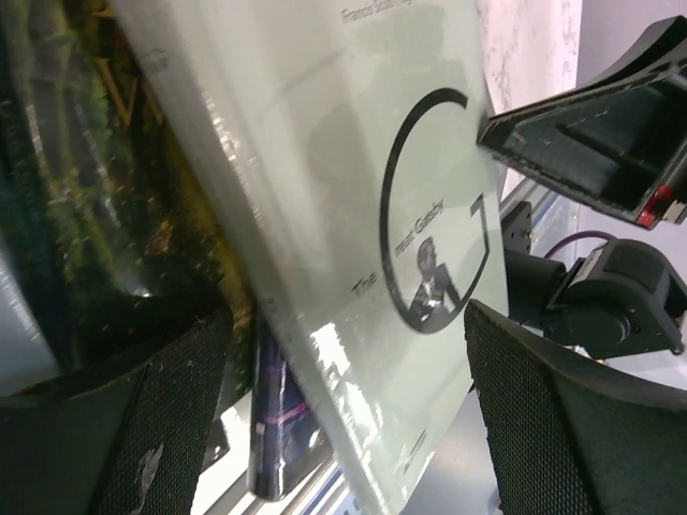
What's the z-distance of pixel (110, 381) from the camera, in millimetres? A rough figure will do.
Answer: ~82 millimetres
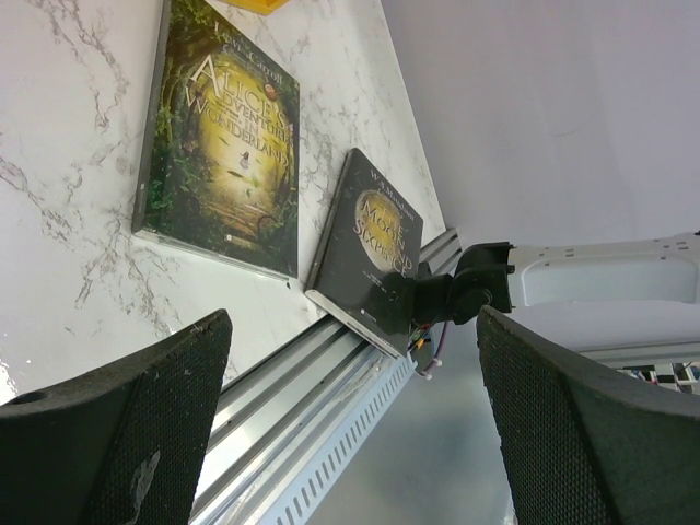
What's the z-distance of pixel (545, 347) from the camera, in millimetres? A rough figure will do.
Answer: ~105 millimetres
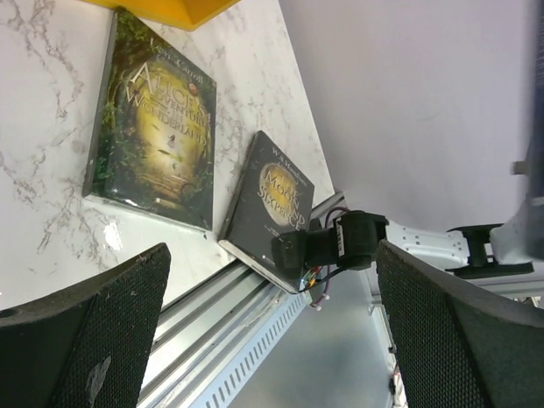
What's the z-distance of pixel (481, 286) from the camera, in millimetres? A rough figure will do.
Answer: ~767 millimetres
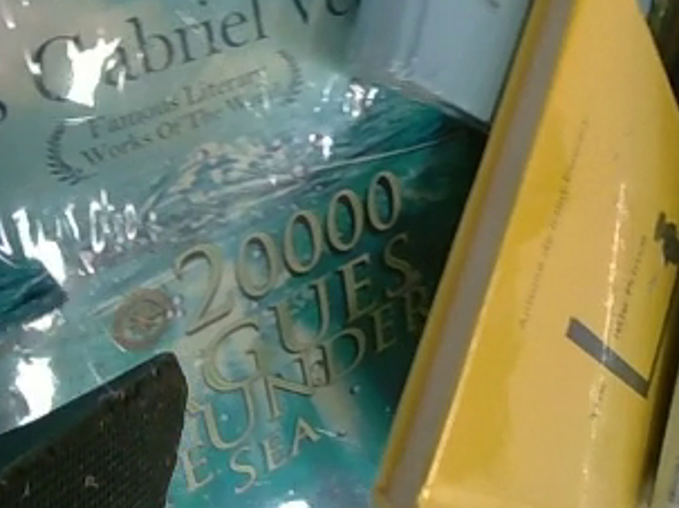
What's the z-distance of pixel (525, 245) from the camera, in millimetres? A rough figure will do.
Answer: ~203 millimetres
